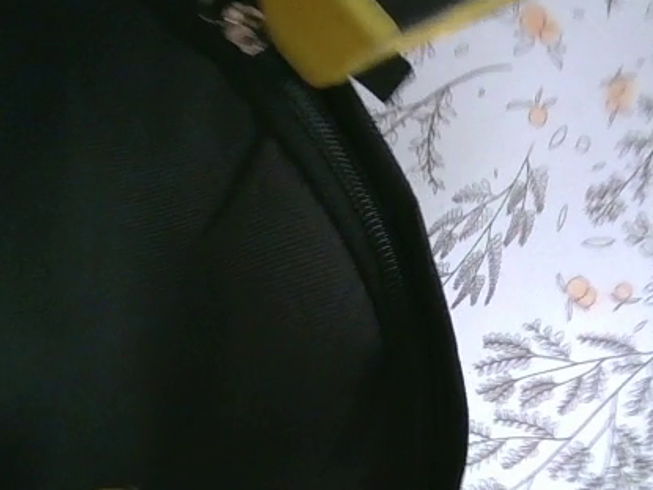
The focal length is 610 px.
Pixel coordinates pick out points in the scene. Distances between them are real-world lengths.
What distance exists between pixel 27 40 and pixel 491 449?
19.9cm

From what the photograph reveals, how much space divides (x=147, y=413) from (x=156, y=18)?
100 millimetres

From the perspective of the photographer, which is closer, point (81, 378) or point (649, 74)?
point (81, 378)

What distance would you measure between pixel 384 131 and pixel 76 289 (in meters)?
0.135

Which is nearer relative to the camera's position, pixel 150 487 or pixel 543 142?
pixel 150 487

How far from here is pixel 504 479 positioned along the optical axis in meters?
0.225

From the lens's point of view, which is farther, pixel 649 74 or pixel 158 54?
pixel 649 74

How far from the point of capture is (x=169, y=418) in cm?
16.1

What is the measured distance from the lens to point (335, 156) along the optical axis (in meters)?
0.141

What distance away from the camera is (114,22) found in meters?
0.166

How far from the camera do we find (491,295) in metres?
0.238

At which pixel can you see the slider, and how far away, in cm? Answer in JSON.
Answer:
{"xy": [238, 24], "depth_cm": 14.9}

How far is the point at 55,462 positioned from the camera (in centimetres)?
15.7

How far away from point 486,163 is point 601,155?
2.02 inches

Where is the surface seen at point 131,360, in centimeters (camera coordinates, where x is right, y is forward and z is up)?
(-4.9, 16.1, -2.9)

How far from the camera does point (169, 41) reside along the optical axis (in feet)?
0.537

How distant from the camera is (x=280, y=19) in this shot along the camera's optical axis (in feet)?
0.387

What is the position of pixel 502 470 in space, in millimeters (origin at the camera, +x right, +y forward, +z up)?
(68, 226, -87)
